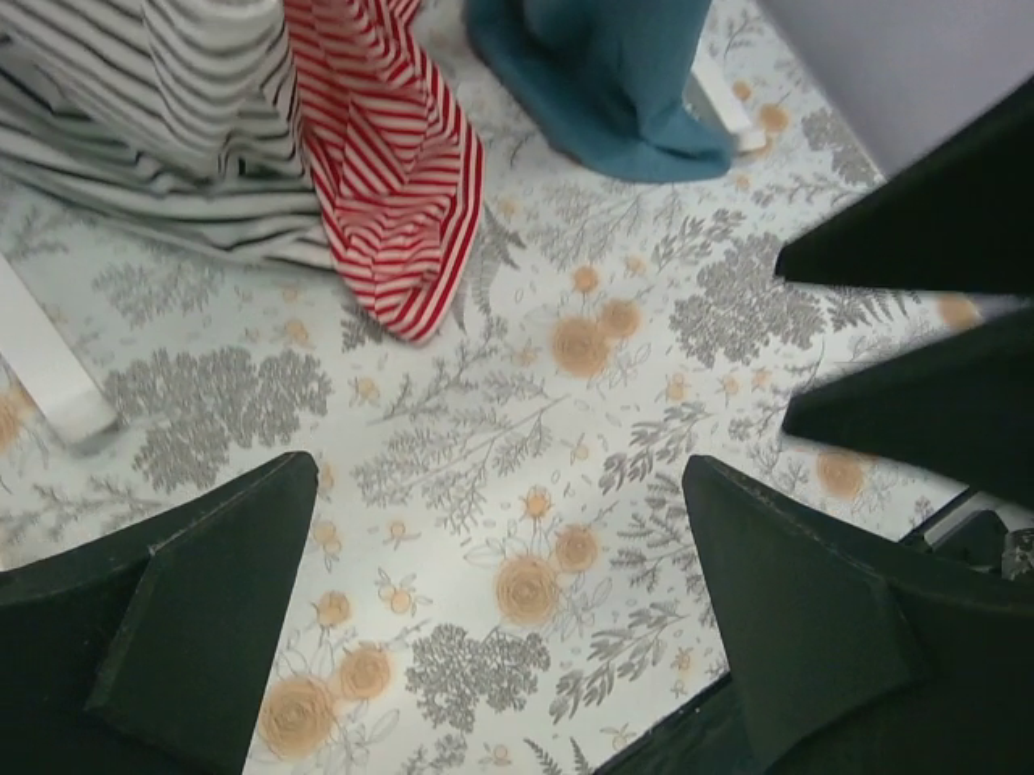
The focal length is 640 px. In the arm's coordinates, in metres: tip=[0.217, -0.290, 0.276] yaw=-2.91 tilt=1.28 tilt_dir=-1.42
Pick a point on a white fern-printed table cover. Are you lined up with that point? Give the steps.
White fern-printed table cover: pixel (501, 614)
Going straight down, the gripper lands at: (384, 577)
Gap right in the picture ~ 0.072 m
Gap up in the picture ~ -0.019 m
Picture right, in the arm's axes = (cos(yaw), sin(yaw)) = (cos(-2.91), sin(-2.91)) = (-0.973, -0.230)
Picture up, in the arm's axes = (-sin(yaw), cos(yaw)) = (0.230, -0.973)
Move = gap right * picture right + gap up * picture up = 0.072 * (-0.973, -0.230) + (-0.019) * (0.230, -0.973) = (-0.074, 0.002) m
Goal = tip + move = (0.217, -0.290) + (-0.074, 0.002) = (0.143, -0.288) m
Distance to move = sqrt((-0.074)**2 + 0.002**2) = 0.074 m
Lined up (within 0.02 m)? 0.074 >= 0.02, so no
